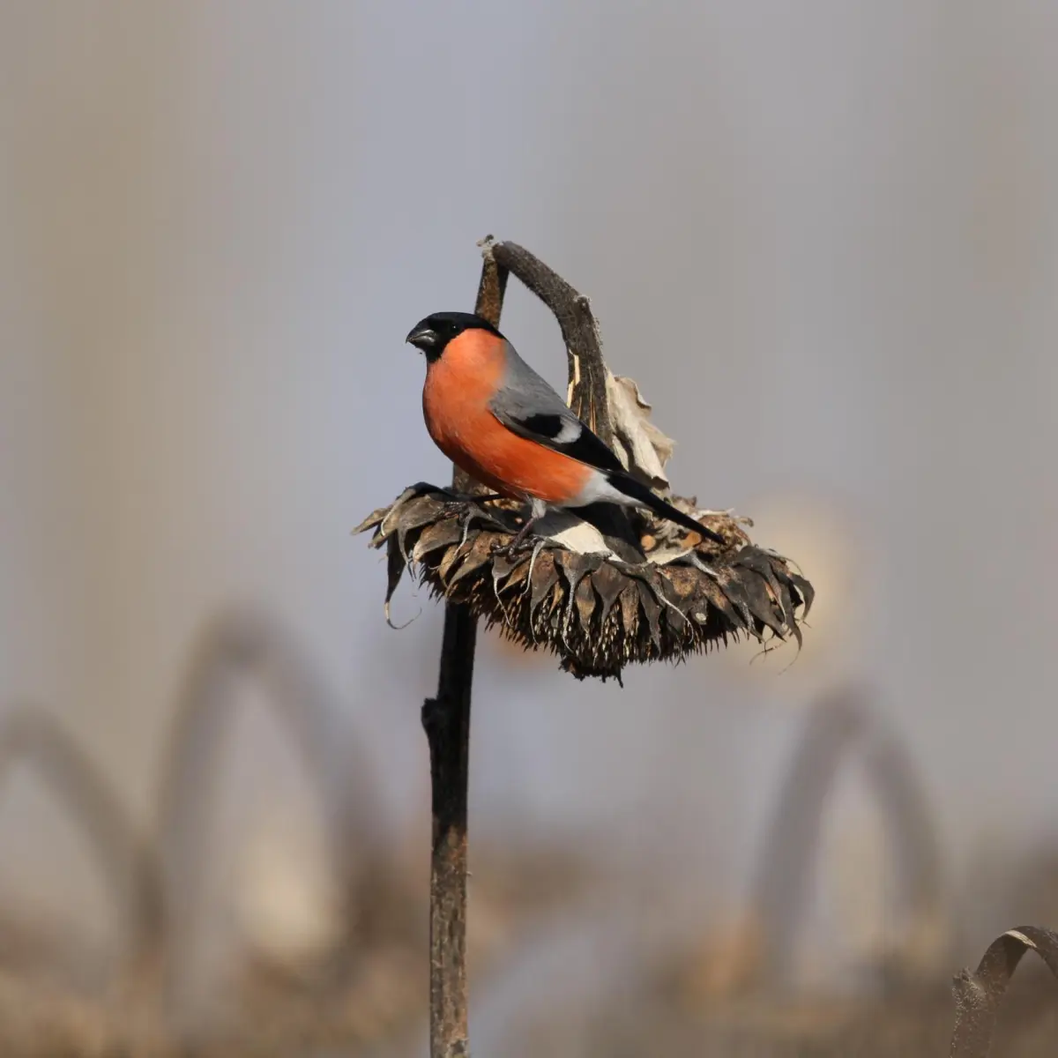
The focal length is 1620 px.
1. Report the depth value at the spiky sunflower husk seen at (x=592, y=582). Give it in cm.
Depth: 60.4 cm.
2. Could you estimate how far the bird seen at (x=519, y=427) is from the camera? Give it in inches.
Somewhere near 25.7 in.
